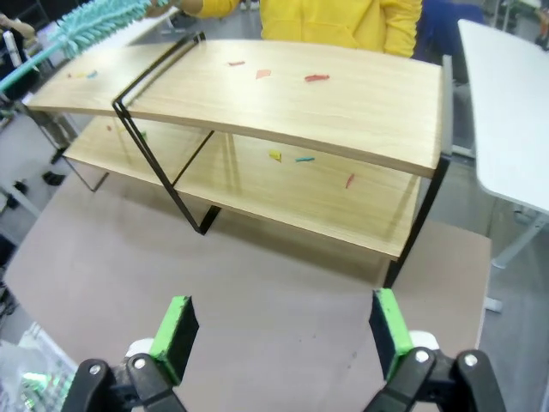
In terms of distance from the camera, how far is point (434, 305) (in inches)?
19.77

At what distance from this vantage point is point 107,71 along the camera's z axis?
0.490 metres

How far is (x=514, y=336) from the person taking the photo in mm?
1000

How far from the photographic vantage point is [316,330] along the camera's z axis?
519 millimetres

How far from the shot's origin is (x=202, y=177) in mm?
541

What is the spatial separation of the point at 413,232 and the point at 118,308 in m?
0.594

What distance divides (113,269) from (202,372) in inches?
12.97

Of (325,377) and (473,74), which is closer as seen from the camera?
(325,377)

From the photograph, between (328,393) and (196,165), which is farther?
(196,165)

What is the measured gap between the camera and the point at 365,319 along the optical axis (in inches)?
20.26

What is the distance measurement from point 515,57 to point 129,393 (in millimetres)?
1573

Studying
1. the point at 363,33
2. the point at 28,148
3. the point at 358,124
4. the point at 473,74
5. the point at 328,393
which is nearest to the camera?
the point at 358,124

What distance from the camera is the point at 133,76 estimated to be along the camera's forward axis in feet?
1.475

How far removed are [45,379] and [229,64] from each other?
0.929 meters

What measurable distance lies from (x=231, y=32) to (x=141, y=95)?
10.286 feet

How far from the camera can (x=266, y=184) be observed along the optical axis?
1.659 ft

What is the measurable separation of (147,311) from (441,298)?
580 millimetres

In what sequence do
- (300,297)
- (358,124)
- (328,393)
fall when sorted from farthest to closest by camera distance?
(300,297)
(328,393)
(358,124)

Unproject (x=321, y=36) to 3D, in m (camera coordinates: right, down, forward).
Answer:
(0.117, -0.445, 0.693)

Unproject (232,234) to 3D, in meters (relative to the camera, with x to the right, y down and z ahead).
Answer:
(-0.091, 0.048, 0.655)

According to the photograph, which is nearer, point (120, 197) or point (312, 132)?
point (312, 132)

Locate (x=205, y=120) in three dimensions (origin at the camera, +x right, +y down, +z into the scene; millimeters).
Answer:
(-79, -104, 336)

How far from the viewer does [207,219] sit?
0.683m
